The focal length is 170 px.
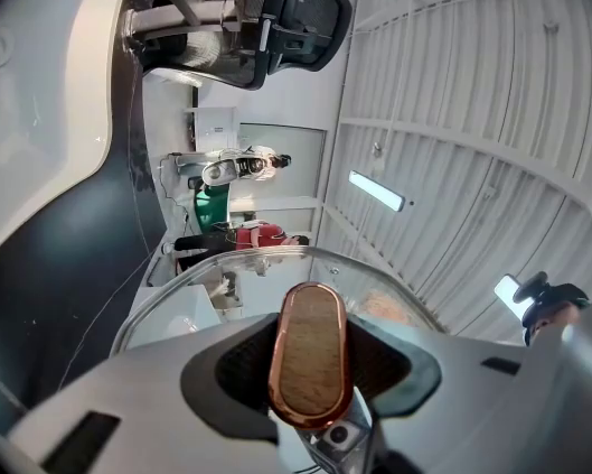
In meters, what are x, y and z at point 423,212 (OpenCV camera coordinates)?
(1.530, -0.292, 1.695)

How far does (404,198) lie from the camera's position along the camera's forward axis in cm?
164.9

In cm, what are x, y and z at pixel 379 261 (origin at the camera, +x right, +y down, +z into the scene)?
(129.3, 39.2, 241.5)

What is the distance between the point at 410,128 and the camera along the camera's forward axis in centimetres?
148.7

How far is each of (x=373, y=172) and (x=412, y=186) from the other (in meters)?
0.588

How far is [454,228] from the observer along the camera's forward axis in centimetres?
133.0

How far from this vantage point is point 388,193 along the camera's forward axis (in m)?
1.800

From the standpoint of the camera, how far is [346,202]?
3.351 meters

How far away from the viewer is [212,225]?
2.714 meters

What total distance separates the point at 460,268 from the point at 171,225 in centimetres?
329.6

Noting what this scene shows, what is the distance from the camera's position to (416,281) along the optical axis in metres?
1.871

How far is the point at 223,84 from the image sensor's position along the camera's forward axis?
207.1 cm

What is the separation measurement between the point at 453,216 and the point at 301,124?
294.3 centimetres

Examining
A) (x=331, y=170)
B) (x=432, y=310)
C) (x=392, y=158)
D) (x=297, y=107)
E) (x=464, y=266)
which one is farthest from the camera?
(x=331, y=170)

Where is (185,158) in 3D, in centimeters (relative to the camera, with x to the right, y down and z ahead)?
(-142.9, -97.9, 185.6)

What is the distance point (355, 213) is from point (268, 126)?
2354 mm

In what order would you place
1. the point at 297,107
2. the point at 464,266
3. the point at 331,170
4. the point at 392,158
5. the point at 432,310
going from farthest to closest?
1. the point at 331,170
2. the point at 297,107
3. the point at 392,158
4. the point at 432,310
5. the point at 464,266

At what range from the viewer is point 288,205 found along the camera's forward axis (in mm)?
3825

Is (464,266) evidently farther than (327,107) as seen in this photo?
No

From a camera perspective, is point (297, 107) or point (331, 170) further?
point (331, 170)

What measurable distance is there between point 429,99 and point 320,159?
2427 mm

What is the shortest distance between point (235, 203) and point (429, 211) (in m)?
3.433

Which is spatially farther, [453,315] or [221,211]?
[221,211]
